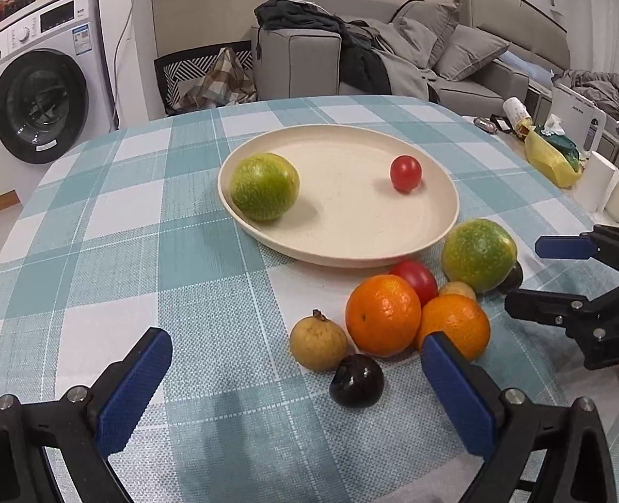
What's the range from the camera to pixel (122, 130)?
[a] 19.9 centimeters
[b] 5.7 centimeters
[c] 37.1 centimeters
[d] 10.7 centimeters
c

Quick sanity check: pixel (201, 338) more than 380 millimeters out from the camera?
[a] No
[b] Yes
a

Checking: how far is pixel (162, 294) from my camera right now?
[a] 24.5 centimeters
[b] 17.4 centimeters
b

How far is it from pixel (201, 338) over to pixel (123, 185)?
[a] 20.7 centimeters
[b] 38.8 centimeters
a

